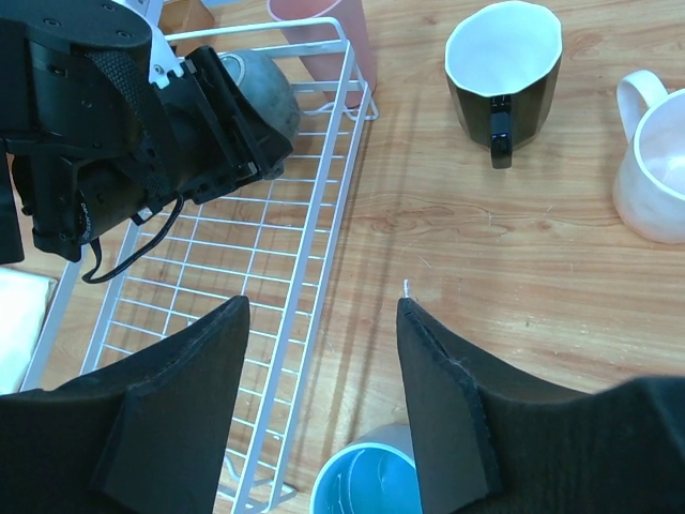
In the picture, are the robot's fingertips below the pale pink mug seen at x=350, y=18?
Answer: Yep.
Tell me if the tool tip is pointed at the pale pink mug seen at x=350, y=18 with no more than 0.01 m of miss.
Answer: Nope.
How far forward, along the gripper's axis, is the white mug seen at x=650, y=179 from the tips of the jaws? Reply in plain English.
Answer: Roughly 0.128 m.
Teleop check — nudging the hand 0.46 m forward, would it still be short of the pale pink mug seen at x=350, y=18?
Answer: Nope.
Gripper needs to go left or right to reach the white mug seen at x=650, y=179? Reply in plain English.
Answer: Hmm, right.
